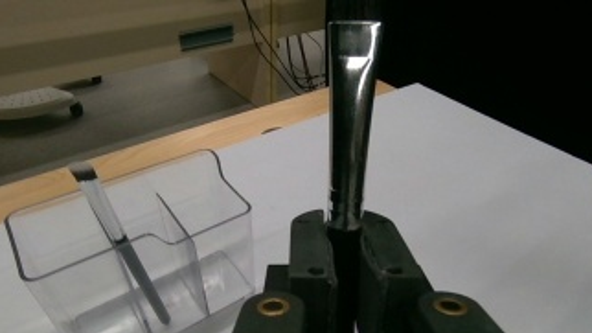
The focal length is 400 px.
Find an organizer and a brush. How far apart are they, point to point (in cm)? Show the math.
Organizer: at (67, 275), depth ≈ 20.1 cm
Brush: at (81, 170), depth ≈ 17.3 cm
Offset across the image ≈ 5.4 cm
Depth offset = 20.1 − 17.3 = 2.8 cm
Straight-line distance = √(offset across the image² + depth offset²) = √(5.4² + 2.8²) = 6.1 cm
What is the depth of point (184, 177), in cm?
27.9
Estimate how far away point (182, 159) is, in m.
0.272
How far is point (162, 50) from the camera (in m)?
1.402
